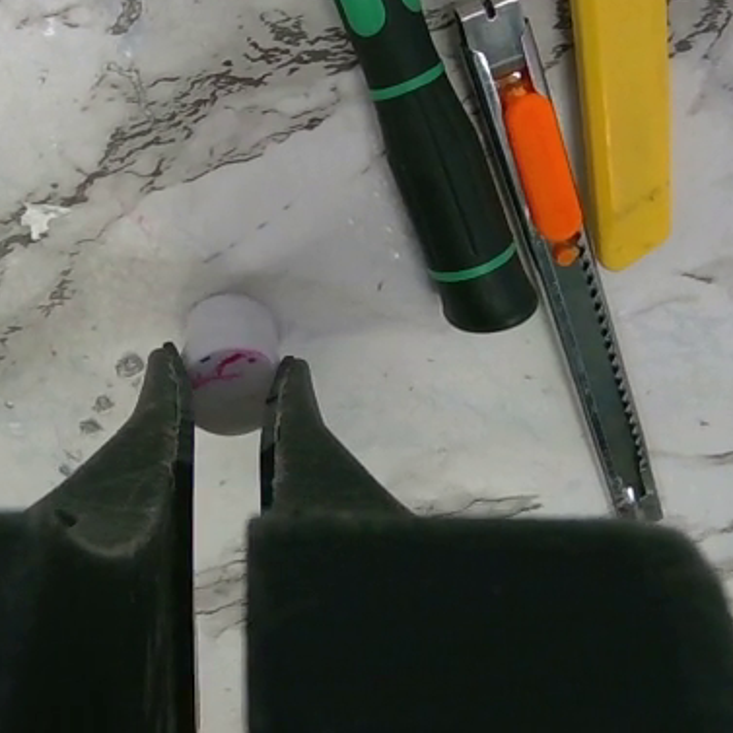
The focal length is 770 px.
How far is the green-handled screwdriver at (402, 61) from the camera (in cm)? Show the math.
Real size ≈ 1.2 cm
Opposite edges: (365, 75), (435, 50)
Size in the image = √((435 − 365)² + (75 − 50)²) = 74 px
Depth = focal length × real size ÷ size in the image = 770 × 1.2 ÷ 74 = 12.5 cm
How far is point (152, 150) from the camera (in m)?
0.144
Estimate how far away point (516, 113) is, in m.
0.128
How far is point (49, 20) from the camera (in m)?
0.133
